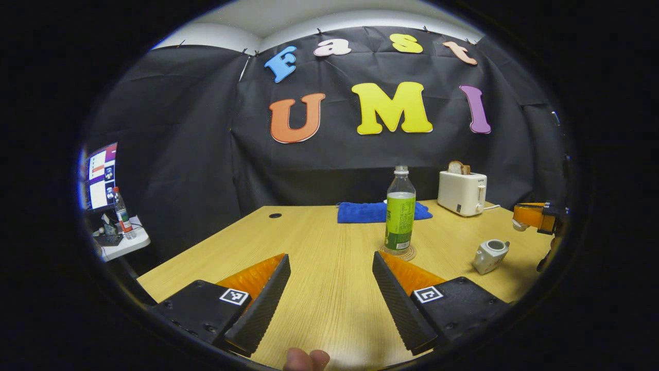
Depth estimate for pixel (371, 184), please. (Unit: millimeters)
674mm

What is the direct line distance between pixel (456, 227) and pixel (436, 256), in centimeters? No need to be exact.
19cm

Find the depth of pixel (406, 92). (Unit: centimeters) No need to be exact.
57cm

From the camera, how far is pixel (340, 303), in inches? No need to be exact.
7in

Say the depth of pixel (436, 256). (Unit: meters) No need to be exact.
0.26m

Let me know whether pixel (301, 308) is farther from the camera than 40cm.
no

